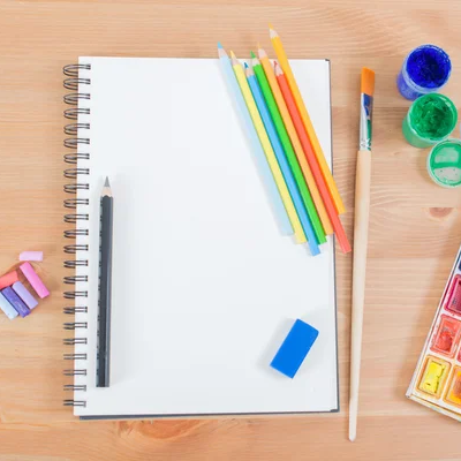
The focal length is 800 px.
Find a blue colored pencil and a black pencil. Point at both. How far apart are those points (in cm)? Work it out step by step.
Blue colored pencil: at (281, 161), depth ≈ 68.3 cm
Black pencil: at (104, 286), depth ≈ 66.1 cm
Offset across the image ≈ 17.9 cm
Depth offset = 68.3 − 66.1 = 2.2 cm
Total distance = √(offset across the image² + depth offset²) = √(17.9² + 2.2²) = 18.0 cm
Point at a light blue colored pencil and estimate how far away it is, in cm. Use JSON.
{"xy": [254, 144], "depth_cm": 69.1}
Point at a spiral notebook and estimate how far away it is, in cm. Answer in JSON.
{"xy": [186, 248], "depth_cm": 68.1}
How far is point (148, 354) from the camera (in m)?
0.67
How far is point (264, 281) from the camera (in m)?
0.68
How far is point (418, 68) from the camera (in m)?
0.70
